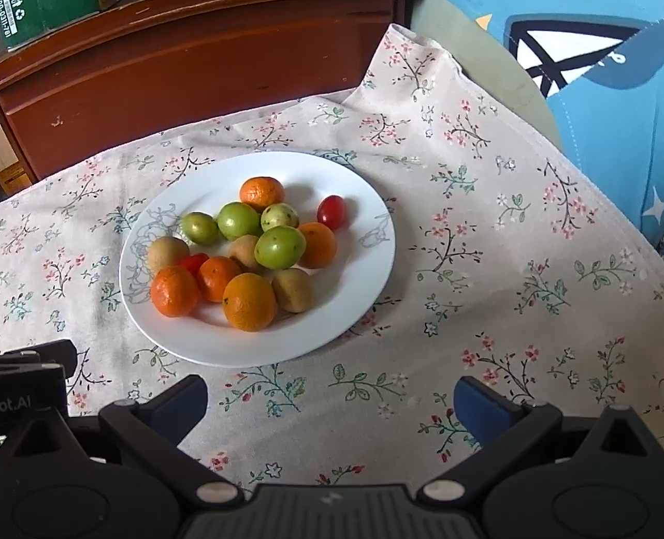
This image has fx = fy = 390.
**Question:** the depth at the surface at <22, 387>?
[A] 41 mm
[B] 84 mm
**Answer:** [B] 84 mm

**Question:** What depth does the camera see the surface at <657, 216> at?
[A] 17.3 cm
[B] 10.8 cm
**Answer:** [A] 17.3 cm

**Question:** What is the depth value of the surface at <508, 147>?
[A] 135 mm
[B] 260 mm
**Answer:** [B] 260 mm

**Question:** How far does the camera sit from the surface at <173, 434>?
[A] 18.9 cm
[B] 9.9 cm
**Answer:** [B] 9.9 cm

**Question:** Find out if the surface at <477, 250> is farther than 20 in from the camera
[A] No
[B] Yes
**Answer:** [A] No

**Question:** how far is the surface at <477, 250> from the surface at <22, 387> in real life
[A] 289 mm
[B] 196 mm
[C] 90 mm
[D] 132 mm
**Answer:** [A] 289 mm

